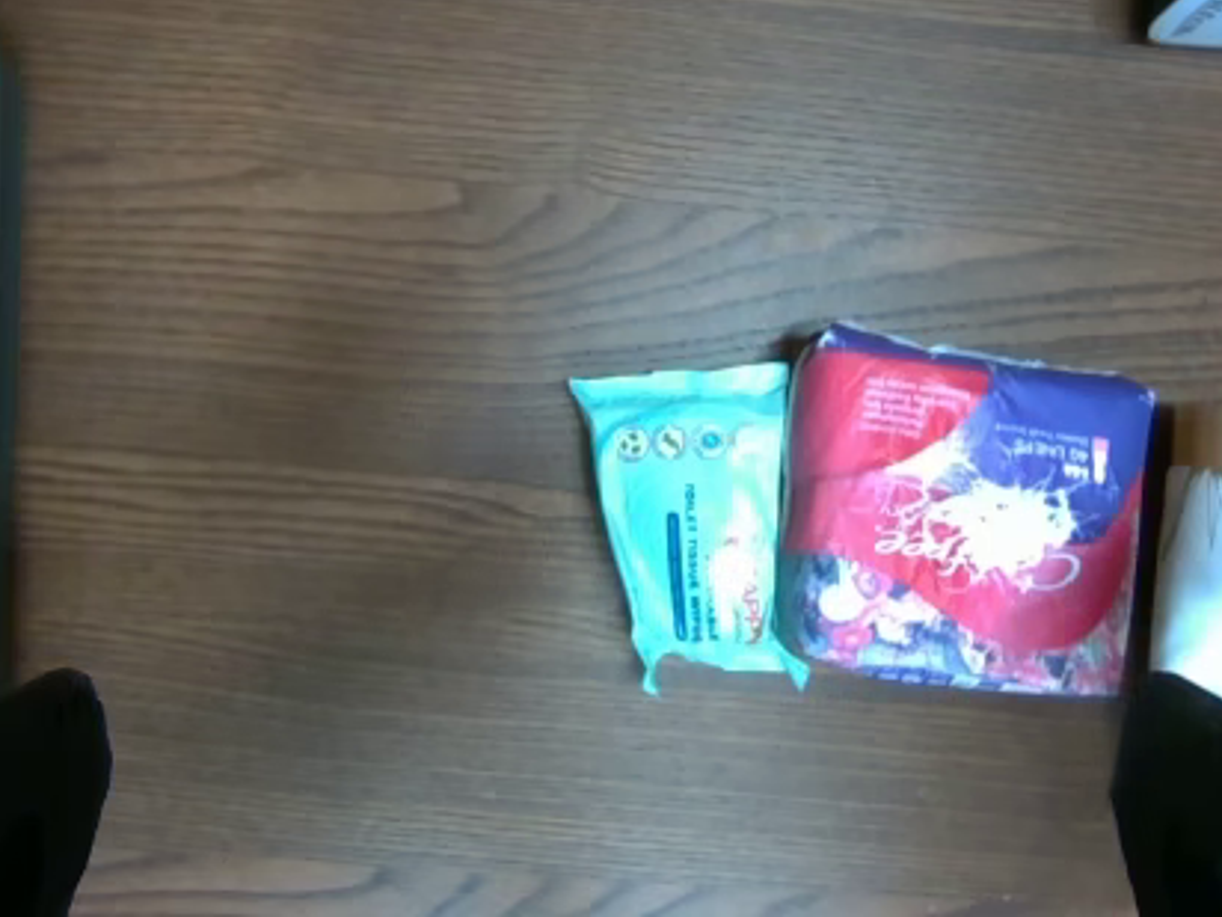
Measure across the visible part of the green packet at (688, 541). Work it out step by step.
Real size ≈ 11.4 cm
Opposite edges: (679, 373), (696, 660)
Size in pixels = √((696 − 679)² + (660 − 373)²) = 288 px
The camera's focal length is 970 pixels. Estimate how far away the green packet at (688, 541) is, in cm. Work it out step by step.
Distance from the camera = focal length × real size / size in pixels = 970 × 11.4 / 288 = 38.4 cm
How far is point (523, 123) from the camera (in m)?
0.404
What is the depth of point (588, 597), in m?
0.402
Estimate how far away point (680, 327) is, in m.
0.405
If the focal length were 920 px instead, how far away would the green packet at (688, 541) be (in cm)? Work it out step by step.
Distance from the camera = focal length × real size / size in pixels = 920 × 11.4 / 288 = 36.4 cm
